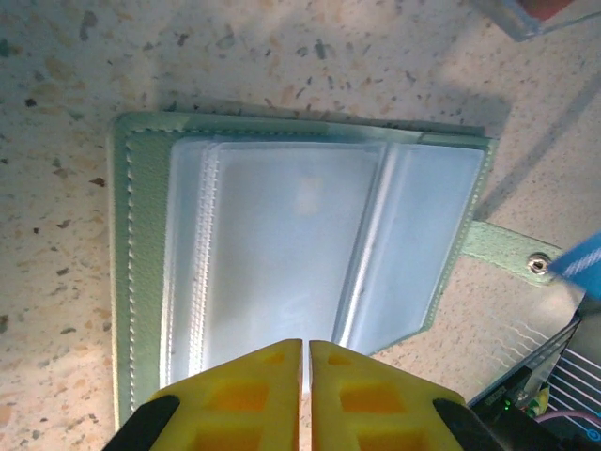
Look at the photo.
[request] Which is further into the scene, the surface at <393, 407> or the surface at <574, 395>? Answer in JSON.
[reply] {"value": "surface at <574, 395>"}
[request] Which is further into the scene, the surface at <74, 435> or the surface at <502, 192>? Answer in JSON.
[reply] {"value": "surface at <502, 192>"}
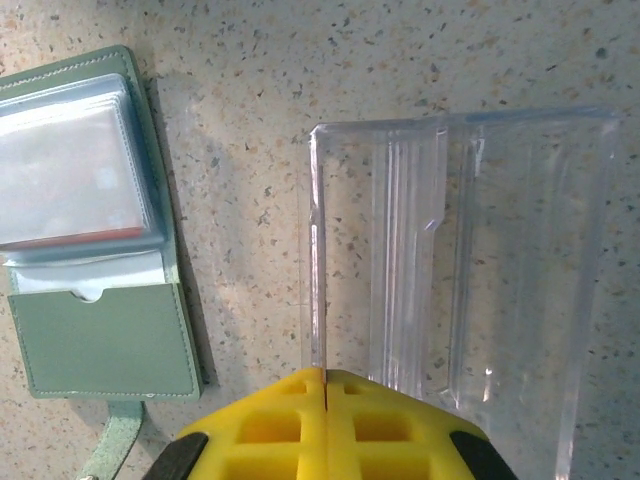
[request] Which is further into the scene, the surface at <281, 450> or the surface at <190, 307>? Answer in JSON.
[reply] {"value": "surface at <190, 307>"}
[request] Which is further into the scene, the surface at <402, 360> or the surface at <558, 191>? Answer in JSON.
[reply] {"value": "surface at <402, 360>"}
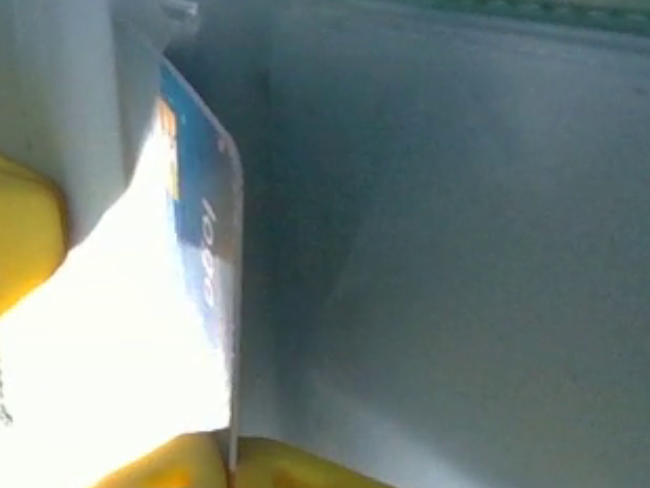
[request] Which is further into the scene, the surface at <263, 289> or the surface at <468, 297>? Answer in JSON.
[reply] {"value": "surface at <263, 289>"}
